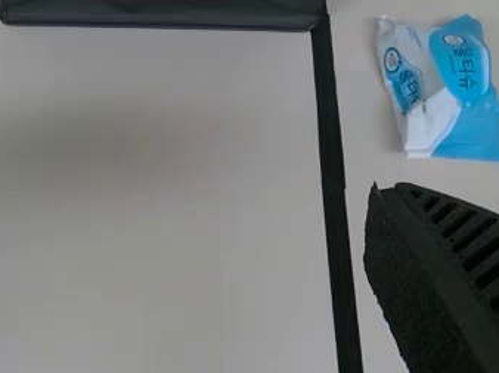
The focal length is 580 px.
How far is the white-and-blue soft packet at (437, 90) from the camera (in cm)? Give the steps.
True size ≈ 7.7 cm
Edges: (394, 103), (490, 76)
Apparent size = √((490 - 394)² + (103 - 76)²) = 100 px
Distance = focal length · true size / apparent size = 580 · 7.7 / 100 = 44.7 cm
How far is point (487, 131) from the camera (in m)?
0.451
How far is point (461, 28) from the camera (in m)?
0.485
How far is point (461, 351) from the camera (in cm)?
7.5
